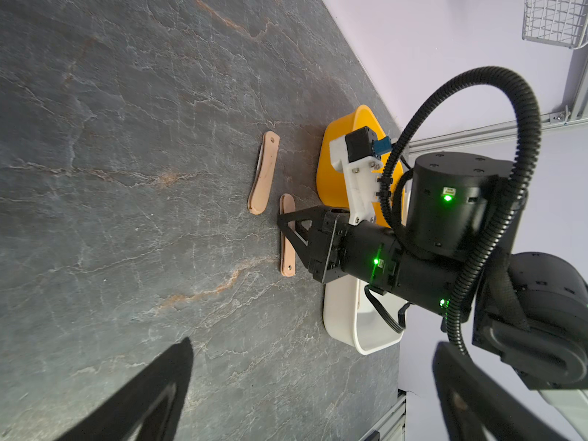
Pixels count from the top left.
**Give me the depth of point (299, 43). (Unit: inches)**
14 inches

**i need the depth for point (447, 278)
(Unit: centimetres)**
17 centimetres

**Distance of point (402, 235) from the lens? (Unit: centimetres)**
19 centimetres

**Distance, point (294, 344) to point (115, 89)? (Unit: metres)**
0.32 metres

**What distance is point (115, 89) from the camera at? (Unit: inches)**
8 inches

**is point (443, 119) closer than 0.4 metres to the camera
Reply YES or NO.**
NO

